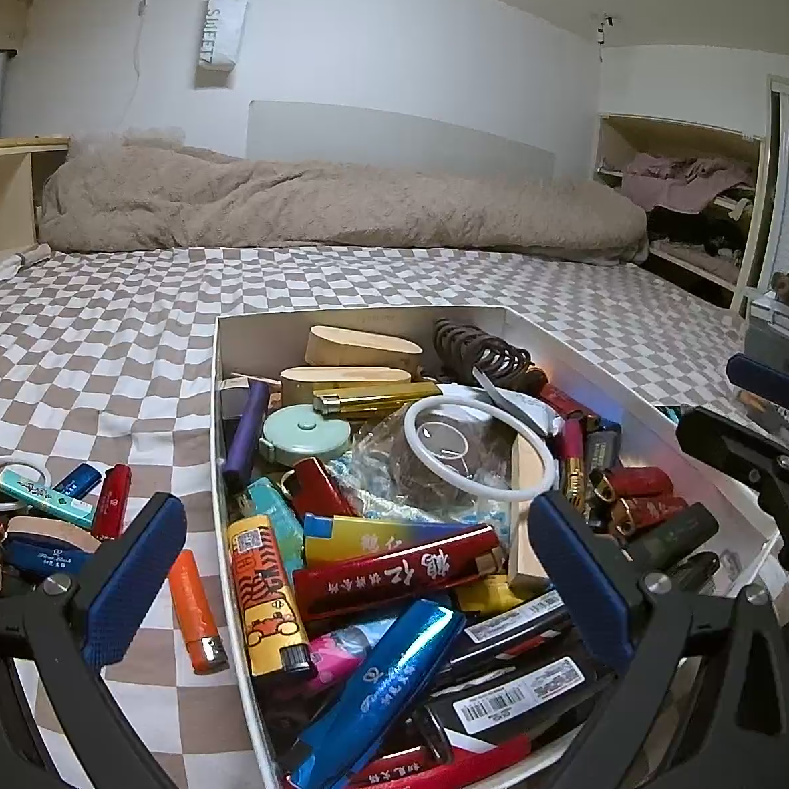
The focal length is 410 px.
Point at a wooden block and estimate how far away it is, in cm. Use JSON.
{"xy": [333, 347], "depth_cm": 28.9}
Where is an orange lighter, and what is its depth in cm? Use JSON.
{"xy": [184, 582], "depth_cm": 20.5}
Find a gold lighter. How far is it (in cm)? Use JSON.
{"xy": [366, 401], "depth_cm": 24.0}
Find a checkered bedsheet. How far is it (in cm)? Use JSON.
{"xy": [84, 359], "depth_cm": 42.8}
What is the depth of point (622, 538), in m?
0.16
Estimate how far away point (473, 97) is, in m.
1.16
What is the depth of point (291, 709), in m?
0.11
